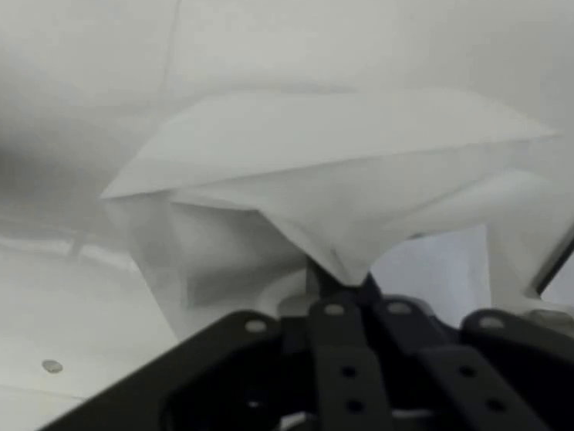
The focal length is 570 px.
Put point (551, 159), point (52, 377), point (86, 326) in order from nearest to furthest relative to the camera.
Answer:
1. point (551, 159)
2. point (86, 326)
3. point (52, 377)

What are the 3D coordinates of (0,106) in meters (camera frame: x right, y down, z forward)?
(-0.144, -0.054, 0.272)

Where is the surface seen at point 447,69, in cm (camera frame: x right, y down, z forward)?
(7.6, -7.0, 27.7)

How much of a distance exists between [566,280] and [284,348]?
0.946 feet

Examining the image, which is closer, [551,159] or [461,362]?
[461,362]

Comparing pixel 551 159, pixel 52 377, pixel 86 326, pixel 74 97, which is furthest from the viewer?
pixel 52 377

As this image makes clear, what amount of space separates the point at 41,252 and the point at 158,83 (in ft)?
0.438

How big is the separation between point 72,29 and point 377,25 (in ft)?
0.458

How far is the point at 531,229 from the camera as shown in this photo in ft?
1.099

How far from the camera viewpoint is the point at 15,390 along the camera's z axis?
39.8 centimetres

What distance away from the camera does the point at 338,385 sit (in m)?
0.096

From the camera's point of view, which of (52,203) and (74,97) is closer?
(74,97)

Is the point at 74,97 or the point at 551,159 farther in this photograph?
the point at 551,159

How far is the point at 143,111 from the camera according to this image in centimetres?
27.9

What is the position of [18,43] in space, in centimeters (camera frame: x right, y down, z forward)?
(-12.5, -8.0, 25.4)

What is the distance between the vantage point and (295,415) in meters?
0.127

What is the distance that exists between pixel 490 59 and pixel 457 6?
0.032m

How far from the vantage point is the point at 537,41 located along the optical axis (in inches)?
10.70

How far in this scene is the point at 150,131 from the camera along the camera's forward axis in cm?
28.6

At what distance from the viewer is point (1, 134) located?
281 millimetres

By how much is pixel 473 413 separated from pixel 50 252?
0.292 metres

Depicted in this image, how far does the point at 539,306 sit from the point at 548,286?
0.019 m

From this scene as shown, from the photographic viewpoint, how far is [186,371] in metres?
0.103
